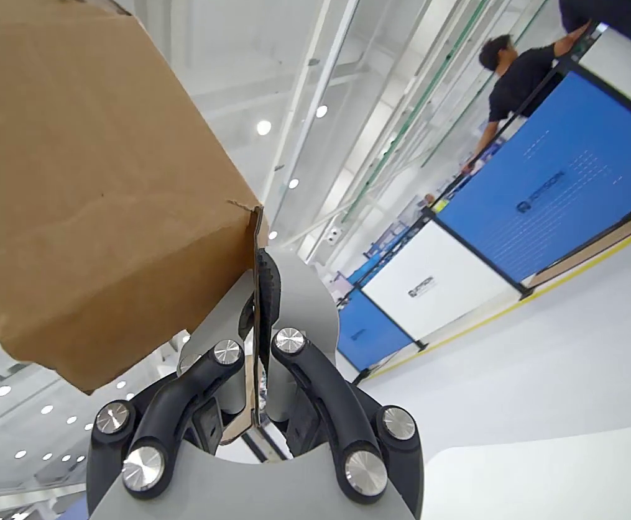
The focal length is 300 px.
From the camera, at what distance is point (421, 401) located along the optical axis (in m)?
2.642

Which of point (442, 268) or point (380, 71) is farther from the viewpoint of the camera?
point (380, 71)

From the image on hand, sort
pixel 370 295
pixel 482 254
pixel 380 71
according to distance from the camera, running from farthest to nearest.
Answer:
pixel 380 71
pixel 370 295
pixel 482 254

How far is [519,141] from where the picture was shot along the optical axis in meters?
2.386

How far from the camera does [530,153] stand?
2.381 m

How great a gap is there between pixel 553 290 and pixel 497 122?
1.333m

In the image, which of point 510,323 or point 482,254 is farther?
point 482,254

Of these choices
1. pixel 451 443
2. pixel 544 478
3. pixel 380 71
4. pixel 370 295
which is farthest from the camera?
pixel 380 71

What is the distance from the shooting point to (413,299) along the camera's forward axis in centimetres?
351.6

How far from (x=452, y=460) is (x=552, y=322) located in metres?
2.003

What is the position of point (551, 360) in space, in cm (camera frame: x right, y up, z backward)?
(130.2, -56.9, -181.1)

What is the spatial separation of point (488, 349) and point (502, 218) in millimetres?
1072

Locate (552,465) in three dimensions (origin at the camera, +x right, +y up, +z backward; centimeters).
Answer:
(31.0, -26.8, -40.9)

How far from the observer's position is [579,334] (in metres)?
1.799

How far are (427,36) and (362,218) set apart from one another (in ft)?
11.638

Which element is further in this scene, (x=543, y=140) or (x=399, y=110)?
(x=399, y=110)

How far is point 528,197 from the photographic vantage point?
2508 mm

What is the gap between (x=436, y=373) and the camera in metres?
2.885

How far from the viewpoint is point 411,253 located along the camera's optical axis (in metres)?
3.300

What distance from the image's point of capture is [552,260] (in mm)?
2606

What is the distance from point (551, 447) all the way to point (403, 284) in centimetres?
313.0

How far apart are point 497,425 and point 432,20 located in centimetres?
608.2

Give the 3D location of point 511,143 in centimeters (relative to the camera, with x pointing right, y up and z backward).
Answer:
(142.6, 85.4, -242.0)
